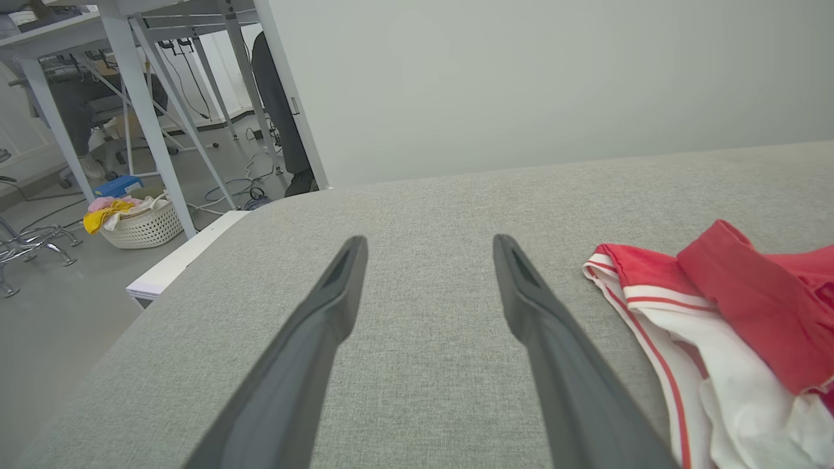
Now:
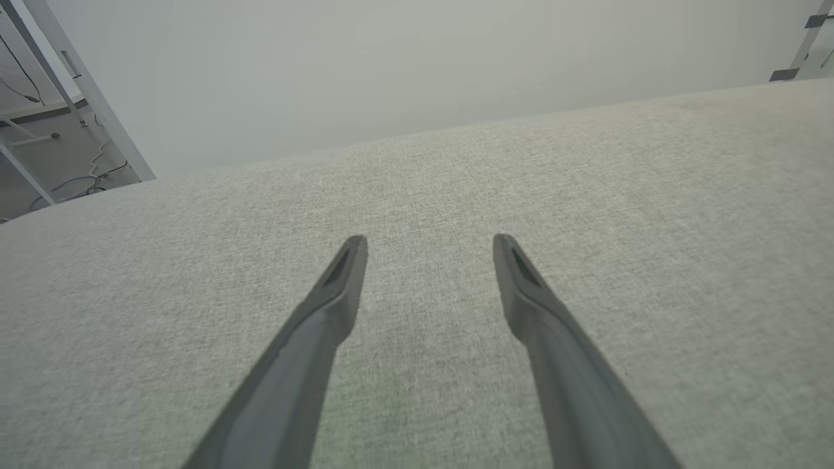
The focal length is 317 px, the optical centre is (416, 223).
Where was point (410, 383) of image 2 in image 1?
[544, 274]
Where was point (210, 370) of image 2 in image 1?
[453, 265]
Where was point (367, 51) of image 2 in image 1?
[489, 104]
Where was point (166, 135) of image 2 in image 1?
[340, 155]
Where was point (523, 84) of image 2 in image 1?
[611, 130]
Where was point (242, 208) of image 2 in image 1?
[436, 203]
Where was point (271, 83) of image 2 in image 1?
[418, 124]
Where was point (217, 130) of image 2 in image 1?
[375, 154]
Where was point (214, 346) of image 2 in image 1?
[451, 257]
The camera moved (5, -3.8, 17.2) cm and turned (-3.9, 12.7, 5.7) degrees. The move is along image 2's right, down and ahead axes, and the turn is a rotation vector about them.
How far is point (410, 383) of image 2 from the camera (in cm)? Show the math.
In image 1: (544, 274)
Lens distortion: small
Corrected for the turn = (544, 274) rotated by (3.9, -12.7, -5.7) degrees = (470, 241)
Parallax in y = 241 - 383 = -142 px
Pixels from centre = 241 - 223 = 18 px
Depth = (focal length × move down - pixels from centre × move ahead) / parallax = (317 × (-3.8) - 18 × 17.2) / (-142) = (-1204.6 - 309.6) / (-142) = -1514.2 / (-142) = 10.7 cm
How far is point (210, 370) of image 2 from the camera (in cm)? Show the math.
In image 1: (453, 265)
Lens distortion: small
Corrected for the turn = (453, 265) rotated by (3.9, -12.7, -5.7) degrees = (385, 243)
Parallax in x = 385 - 210 = 175 px
Pixels from centre = 385 - 416 = -31 px
Depth = (focal length × move right - pixels from centre × move ahead) / parallax = (317 × 5 - (-31) × 17.2) / 175 = (1585 - (-533.2)) / 175 = 2118.2 / 175 = 12.1 cm
